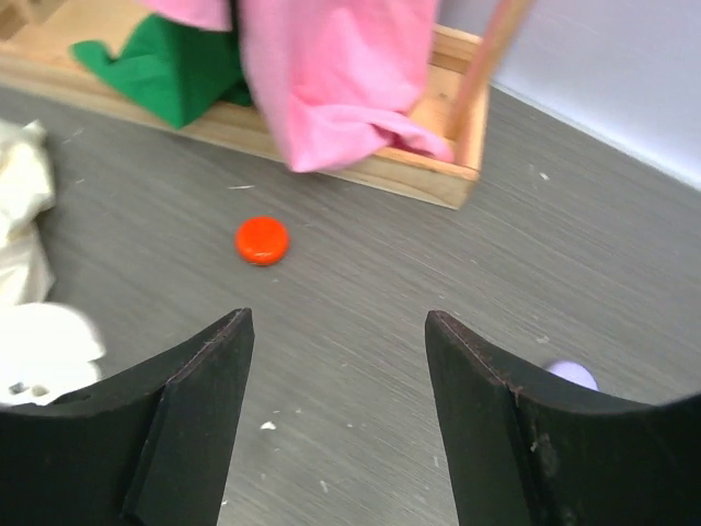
Would you say the red-orange cap is left or right of the gripper? Answer: left
How much reach is still needed along the approach axis to get level with the red-orange cap? Answer: 7.8 inches
